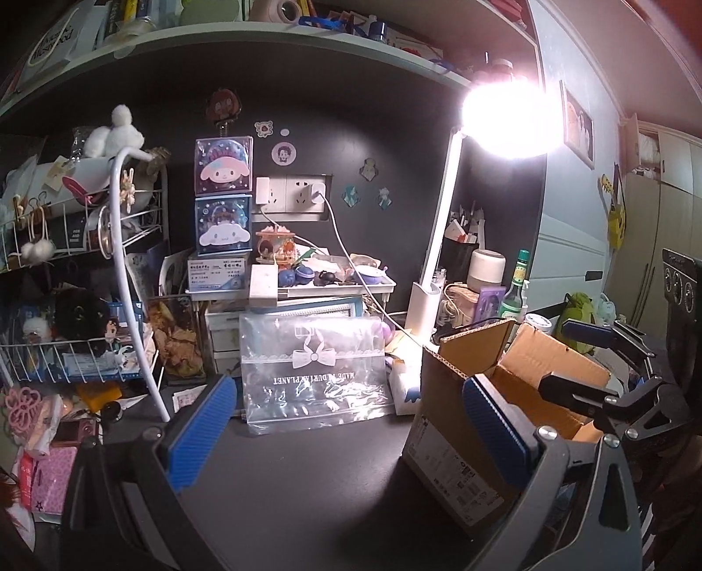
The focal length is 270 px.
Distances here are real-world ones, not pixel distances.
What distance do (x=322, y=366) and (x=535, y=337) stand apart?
11.98 inches

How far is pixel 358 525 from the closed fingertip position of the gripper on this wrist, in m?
0.222

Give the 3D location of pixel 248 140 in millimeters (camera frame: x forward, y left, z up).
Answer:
(334, 151, 233)

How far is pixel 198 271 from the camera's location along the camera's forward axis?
35.9cm

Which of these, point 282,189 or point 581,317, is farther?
point 581,317

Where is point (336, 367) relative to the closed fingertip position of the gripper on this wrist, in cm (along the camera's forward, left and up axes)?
(26.7, 2.0, -7.2)

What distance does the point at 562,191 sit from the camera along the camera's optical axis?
83.0cm

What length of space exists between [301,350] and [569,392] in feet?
1.108

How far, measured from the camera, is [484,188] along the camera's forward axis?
623mm

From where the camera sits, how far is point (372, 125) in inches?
20.23

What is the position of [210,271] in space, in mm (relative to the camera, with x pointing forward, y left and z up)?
(365, 209, 38)

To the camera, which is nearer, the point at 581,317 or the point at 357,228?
the point at 357,228

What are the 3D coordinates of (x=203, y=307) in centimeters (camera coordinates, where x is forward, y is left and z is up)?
(37.0, 22.6, -1.6)

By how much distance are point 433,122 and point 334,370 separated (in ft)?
2.001

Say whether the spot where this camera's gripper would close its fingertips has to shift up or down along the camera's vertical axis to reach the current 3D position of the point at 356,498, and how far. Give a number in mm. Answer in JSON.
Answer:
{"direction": "down", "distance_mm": 194}

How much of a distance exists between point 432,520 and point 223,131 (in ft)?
1.986

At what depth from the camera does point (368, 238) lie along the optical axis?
61.2 cm

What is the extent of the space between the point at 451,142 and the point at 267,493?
59.4cm

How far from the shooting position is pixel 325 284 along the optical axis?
42.5cm

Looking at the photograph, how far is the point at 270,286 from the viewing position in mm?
362

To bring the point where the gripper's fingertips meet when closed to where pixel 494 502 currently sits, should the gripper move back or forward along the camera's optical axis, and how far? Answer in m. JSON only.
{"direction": "forward", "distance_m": 0.035}

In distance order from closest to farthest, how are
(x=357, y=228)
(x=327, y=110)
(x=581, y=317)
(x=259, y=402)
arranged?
(x=259, y=402)
(x=327, y=110)
(x=357, y=228)
(x=581, y=317)

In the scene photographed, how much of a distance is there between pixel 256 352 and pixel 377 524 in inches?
10.71

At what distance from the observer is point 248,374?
34.3cm

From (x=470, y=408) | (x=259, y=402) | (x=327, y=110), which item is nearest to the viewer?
(x=470, y=408)

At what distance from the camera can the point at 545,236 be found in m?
0.740

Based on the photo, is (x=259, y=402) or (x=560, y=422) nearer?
(x=560, y=422)
